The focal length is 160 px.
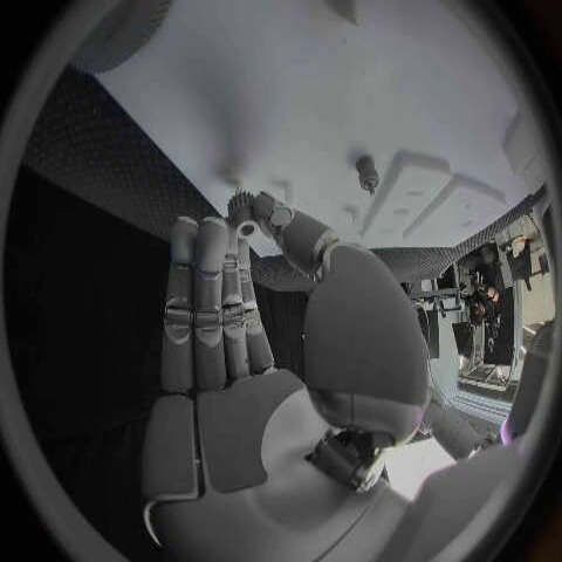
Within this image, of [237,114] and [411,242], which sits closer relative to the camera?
[237,114]

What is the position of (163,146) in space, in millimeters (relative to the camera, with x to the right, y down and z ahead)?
(-76, -72, 74)

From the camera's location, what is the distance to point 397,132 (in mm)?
63

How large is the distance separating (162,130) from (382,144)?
140mm

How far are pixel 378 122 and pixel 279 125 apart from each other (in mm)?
59

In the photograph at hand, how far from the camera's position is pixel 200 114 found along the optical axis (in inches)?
2.47

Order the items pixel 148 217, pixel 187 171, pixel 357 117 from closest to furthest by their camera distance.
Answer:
pixel 357 117 < pixel 187 171 < pixel 148 217

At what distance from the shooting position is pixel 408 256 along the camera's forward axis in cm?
26.3

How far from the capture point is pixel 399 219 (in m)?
0.138

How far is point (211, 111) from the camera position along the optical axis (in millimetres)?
63

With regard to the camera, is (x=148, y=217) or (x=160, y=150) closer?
(x=160, y=150)

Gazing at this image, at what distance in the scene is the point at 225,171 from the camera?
10.4 cm

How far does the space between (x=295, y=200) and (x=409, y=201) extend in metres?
0.109

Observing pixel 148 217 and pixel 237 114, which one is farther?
pixel 148 217

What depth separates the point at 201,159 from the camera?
0.091 meters

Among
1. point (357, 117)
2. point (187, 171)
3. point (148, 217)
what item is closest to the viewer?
point (357, 117)

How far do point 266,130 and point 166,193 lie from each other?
109 mm

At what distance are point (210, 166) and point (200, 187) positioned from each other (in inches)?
0.94

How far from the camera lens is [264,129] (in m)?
0.076

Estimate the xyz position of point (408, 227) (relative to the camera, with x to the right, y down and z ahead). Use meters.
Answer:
(0.162, -0.053, 0.151)

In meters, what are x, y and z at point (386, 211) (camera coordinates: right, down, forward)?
(0.109, -0.055, 0.128)

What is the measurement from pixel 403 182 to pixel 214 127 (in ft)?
0.445

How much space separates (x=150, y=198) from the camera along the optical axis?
4.77 inches
